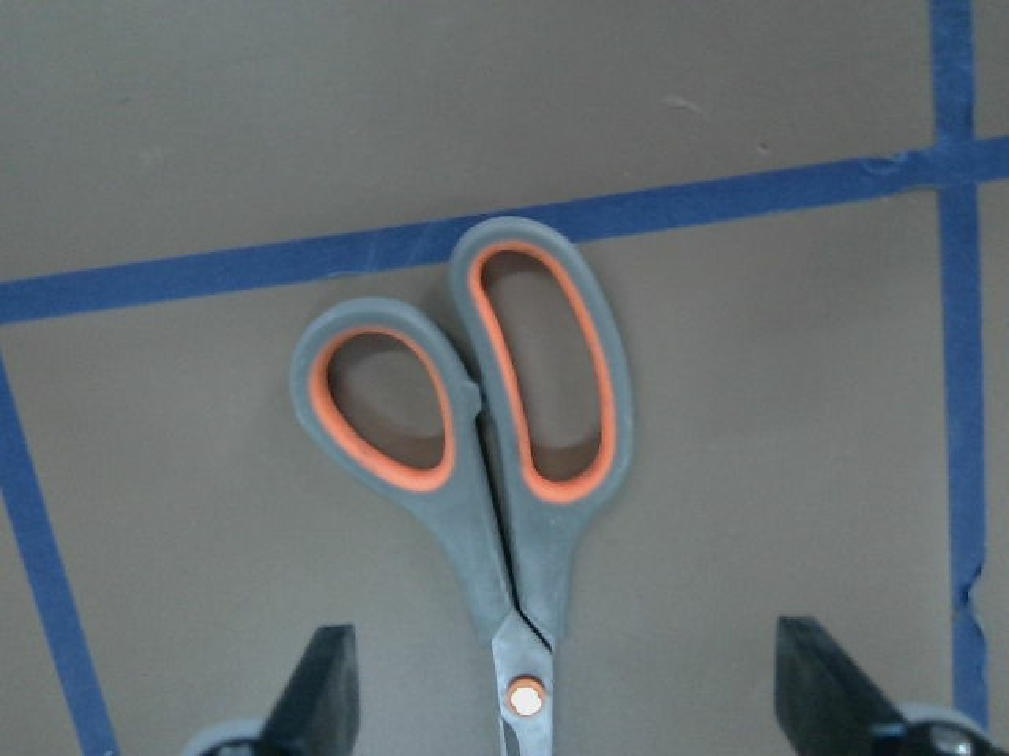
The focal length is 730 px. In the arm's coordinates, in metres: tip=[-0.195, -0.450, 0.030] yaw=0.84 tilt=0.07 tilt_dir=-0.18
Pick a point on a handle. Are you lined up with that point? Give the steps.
Handle: pixel (547, 512)
Spot straight below the gripper: (552, 596)
Error right in the picture ≈ -0.001 m
Error up in the picture ≈ 0.022 m
Picture right, in the arm's axes = (cos(yaw), sin(yaw)) = (cos(0.84), sin(0.84)) = (0.667, 0.745)
Picture up, in the arm's axes = (-sin(yaw), cos(yaw)) = (-0.745, 0.667)
Move = error right × picture right + error up × picture up = -0.001 × (0.667, 0.745) + 0.022 × (-0.745, 0.667) = (-0.017, 0.014) m
Goal = tip + move = (-0.195, -0.450) + (-0.017, 0.014) = (-0.212, -0.436) m
Length of the move = √((-0.017)² + 0.014²) = 0.022 m
Lined up (within 0.02 m)? 0.022 ≥ 0.02, so no
